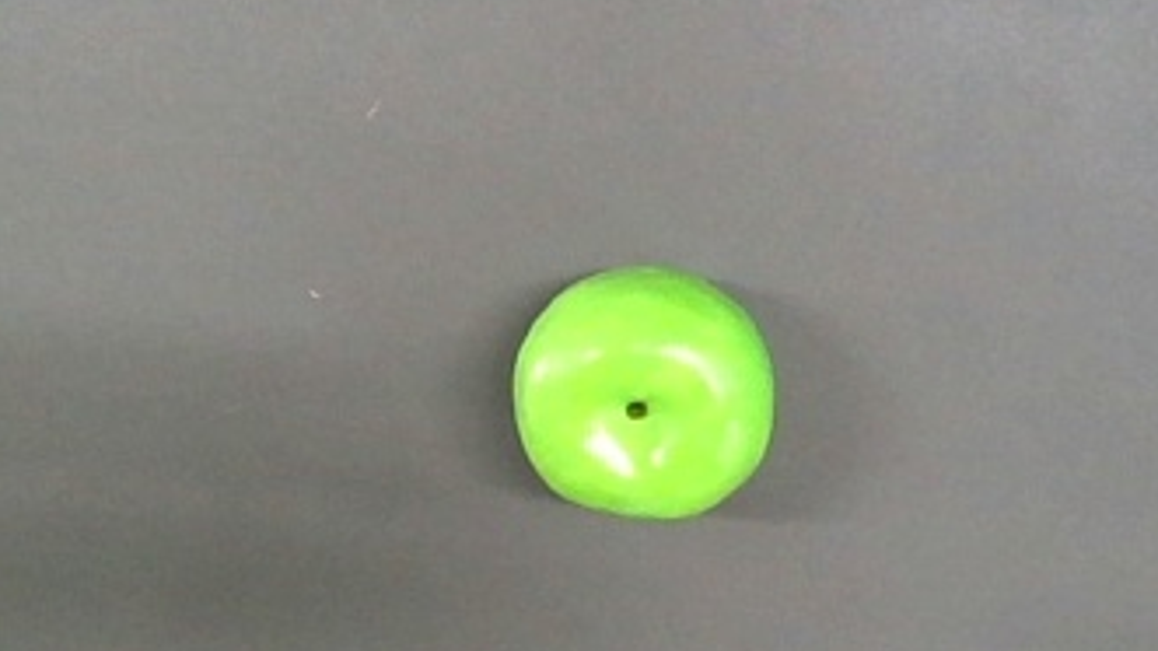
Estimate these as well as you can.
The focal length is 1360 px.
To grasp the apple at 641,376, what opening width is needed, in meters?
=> 0.074 m
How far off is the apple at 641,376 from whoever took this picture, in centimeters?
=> 38.0 cm
